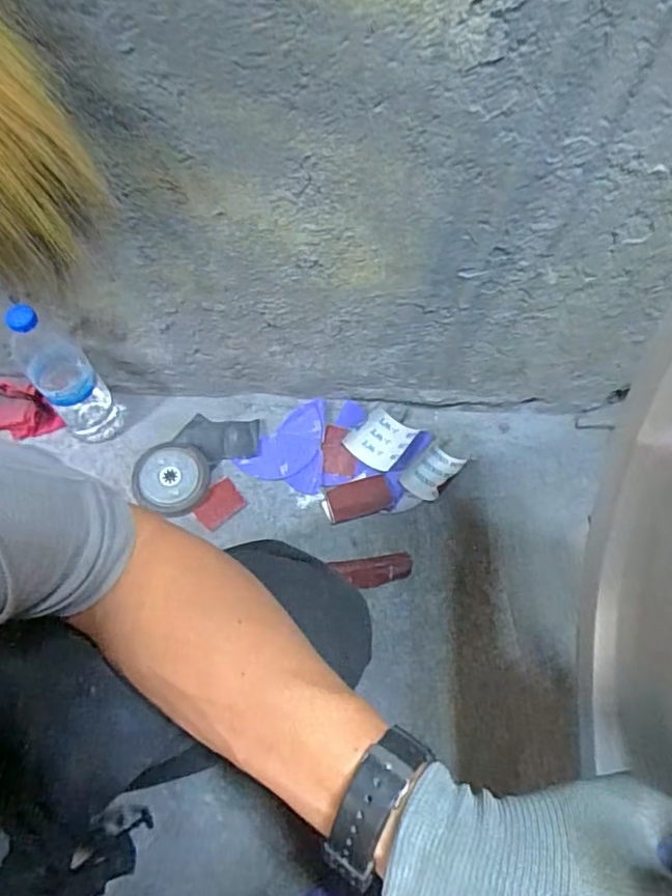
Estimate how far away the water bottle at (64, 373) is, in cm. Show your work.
Endpoints: (10, 304), (111, 439)
Actual size ≈ 22.7 cm
Size in the image = √((111 − 10)² + (439 − 304)²) = 169 px
Focal length ≈ 600 px
Distance = focal length × actual size / size in the image = 600 × 22.7 / 169 = 80.6 cm
